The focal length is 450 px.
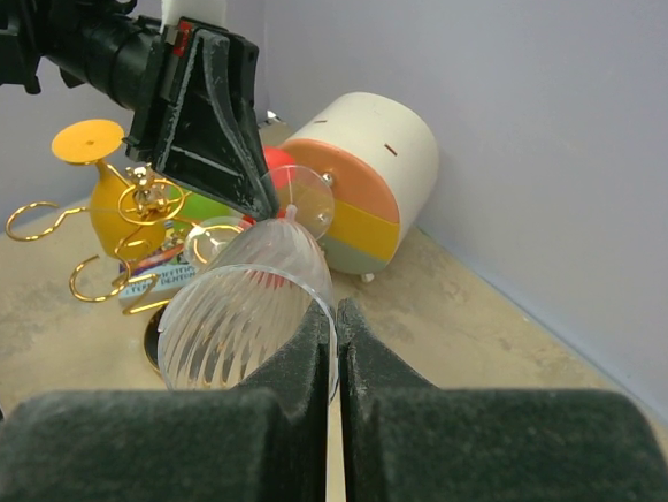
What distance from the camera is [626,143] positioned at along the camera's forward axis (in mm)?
544

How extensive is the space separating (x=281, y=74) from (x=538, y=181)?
611 mm

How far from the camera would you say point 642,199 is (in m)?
0.559

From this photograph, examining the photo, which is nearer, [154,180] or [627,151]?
[154,180]

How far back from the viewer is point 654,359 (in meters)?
0.643

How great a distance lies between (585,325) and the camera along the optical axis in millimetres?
704

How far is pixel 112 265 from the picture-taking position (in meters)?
0.768

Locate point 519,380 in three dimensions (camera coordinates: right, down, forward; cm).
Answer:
(28.2, 19.7, 68.1)

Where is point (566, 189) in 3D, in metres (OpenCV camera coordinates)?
(0.326, -0.086, 0.628)

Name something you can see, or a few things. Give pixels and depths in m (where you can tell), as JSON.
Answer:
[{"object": "cream-and-orange cylinder", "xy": [365, 182], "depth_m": 0.611}, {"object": "clear ribbed wine glass", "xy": [244, 307]}]

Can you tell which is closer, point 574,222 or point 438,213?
point 574,222

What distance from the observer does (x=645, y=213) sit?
22.16 inches

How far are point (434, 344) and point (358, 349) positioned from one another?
0.644 meters

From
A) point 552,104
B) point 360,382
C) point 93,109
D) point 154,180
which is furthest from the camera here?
point 93,109

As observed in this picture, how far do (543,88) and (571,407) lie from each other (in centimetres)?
65.3

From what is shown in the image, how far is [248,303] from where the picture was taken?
0.602 feet

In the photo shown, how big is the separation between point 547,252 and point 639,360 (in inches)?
8.13

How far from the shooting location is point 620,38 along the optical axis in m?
0.501
